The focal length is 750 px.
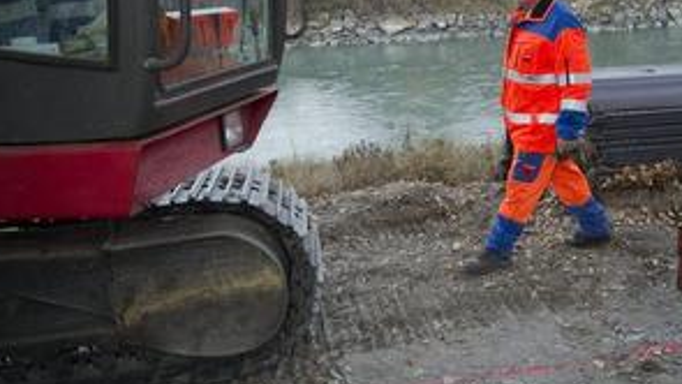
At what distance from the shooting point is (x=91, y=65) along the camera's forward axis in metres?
2.21

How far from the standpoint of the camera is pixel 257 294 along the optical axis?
112 inches

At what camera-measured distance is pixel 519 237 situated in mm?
4195

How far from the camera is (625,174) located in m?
4.72

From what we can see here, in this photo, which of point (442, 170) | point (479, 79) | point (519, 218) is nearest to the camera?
point (519, 218)

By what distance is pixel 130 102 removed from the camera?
7.22ft

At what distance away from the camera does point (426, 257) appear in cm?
419

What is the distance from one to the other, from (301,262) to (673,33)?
35.2 meters

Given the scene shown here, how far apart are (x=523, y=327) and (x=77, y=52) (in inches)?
85.8

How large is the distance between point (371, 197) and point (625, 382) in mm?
2726

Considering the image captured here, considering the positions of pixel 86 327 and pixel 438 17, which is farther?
pixel 438 17

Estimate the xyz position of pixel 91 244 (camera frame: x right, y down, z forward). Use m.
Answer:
(-0.83, 0.16, 2.72)

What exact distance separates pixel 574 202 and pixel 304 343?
65.1 inches

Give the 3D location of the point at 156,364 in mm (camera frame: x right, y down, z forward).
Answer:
(-685, 643, 3085)

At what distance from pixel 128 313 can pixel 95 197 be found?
0.65 meters

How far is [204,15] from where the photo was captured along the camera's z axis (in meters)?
2.56

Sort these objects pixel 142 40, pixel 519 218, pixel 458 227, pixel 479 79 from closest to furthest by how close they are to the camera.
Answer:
pixel 142 40, pixel 519 218, pixel 458 227, pixel 479 79

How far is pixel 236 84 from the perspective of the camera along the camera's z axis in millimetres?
2750

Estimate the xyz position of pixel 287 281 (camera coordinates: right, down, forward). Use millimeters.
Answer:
(-184, 322, 2902)

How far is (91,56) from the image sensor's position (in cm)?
223

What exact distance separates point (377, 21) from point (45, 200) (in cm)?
3271

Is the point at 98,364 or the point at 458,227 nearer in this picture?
the point at 98,364

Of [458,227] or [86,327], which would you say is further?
[458,227]
